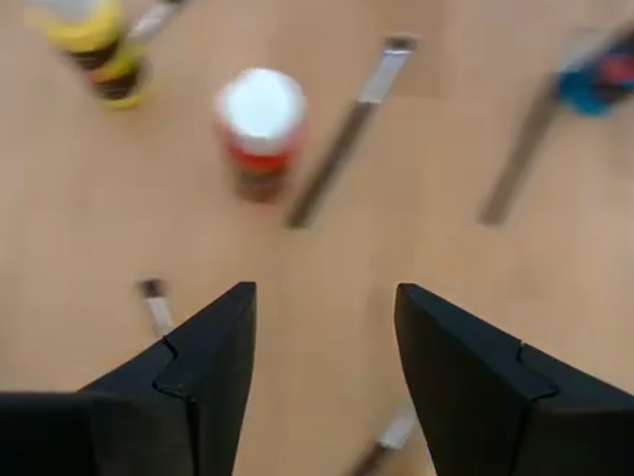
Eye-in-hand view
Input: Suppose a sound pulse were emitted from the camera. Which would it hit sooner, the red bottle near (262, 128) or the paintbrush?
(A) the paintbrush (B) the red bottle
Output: (B) the red bottle
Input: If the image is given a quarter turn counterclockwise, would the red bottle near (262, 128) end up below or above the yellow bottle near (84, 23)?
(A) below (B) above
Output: (B) above
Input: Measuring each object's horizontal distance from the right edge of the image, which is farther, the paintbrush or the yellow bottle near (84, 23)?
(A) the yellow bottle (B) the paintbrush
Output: (A) the yellow bottle
